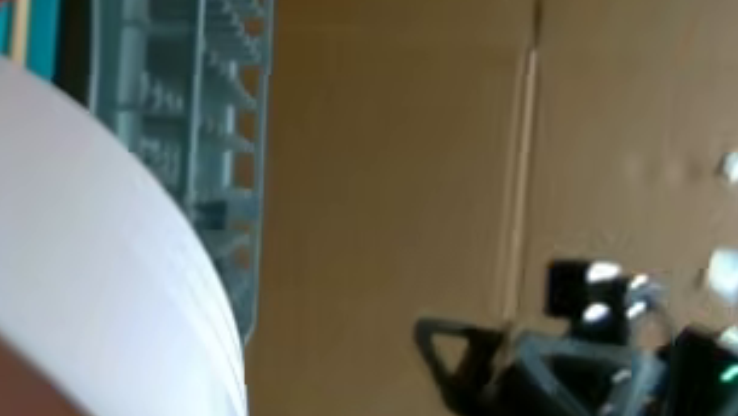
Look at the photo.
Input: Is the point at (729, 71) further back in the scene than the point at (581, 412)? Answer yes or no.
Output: Yes.
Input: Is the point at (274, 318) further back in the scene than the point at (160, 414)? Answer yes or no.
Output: Yes.
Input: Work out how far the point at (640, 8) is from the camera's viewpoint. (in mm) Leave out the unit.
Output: 1154
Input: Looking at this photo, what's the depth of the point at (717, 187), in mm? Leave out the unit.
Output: 1186
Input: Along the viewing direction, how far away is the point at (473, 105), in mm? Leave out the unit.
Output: 1135
